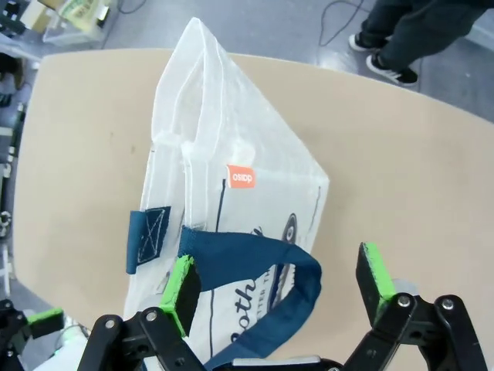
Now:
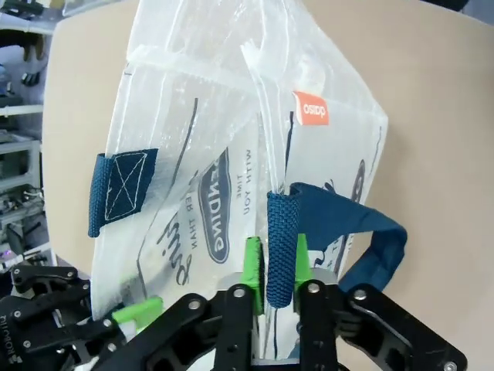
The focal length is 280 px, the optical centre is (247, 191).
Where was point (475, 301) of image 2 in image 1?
hidden
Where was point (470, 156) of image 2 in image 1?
[404, 210]
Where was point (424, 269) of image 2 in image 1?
[363, 308]
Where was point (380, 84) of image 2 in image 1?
[326, 150]
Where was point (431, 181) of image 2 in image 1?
[367, 232]
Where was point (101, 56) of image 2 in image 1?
[83, 98]
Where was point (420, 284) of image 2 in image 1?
[359, 321]
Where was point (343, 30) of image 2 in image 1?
[299, 101]
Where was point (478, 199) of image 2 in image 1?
[412, 246]
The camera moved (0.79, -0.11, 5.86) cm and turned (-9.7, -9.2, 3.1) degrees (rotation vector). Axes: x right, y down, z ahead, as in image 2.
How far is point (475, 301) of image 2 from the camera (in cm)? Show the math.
Match in image 1: hidden, so can't triangulate
Depth ≈ 31.5 cm
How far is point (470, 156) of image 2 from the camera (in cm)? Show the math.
Match in image 1: (404, 210)
Lens distortion: too large to triangulate
Depth ≈ 28.6 cm
